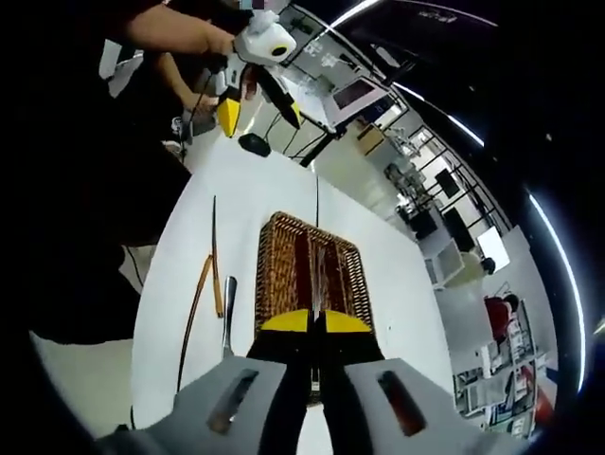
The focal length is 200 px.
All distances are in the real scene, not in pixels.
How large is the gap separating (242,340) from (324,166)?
2.63m

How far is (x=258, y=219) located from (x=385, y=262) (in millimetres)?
505

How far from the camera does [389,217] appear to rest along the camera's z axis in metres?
3.24

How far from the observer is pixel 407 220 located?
3.80 meters

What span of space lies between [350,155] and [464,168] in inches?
120.26

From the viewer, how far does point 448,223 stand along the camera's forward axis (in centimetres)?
352.3

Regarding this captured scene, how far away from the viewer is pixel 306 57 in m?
4.20

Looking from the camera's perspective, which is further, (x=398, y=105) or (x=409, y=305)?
(x=398, y=105)

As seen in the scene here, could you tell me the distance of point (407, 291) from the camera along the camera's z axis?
0.69m

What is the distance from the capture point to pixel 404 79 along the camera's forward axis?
3711 mm

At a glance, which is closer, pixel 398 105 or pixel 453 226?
pixel 453 226

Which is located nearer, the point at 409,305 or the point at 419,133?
the point at 409,305

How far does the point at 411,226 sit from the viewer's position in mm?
3720

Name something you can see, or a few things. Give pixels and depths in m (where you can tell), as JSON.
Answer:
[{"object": "tray", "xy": [274, 274]}, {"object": "slim utensil", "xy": [228, 308], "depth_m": 0.280}]

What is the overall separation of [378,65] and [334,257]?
635.3 centimetres

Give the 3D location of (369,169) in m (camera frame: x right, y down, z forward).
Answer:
(1.473, -1.283, 4.101)

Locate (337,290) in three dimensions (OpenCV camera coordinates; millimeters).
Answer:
(73, 134, 405)

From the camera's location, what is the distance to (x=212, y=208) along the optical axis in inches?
14.18
